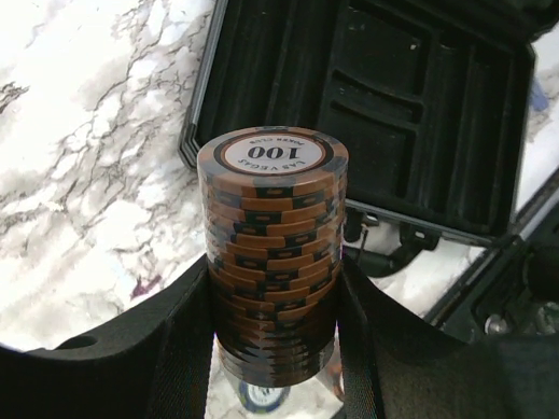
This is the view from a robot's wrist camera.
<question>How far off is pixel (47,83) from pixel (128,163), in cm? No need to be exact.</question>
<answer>8</answer>
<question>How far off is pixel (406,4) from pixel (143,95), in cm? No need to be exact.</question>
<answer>25</answer>
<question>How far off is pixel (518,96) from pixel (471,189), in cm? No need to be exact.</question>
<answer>11</answer>
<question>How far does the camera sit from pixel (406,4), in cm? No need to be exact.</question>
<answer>38</answer>
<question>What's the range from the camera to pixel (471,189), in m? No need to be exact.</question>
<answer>0.42</answer>
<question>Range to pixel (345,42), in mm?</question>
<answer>389</answer>
